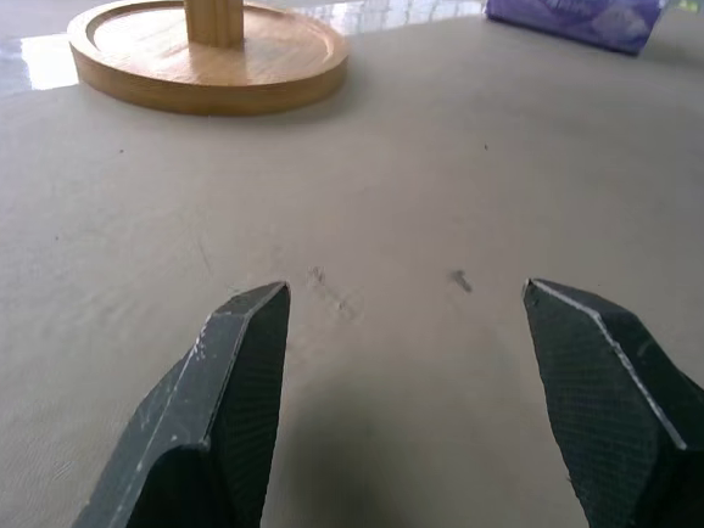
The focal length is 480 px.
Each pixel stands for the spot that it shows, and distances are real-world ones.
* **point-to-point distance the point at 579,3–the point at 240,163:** 309 millimetres
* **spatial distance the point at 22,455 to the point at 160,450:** 47 millimetres
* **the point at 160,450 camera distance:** 60 millimetres
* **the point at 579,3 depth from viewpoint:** 345 millimetres
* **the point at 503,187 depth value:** 182 millimetres
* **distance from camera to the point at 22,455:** 88 millimetres
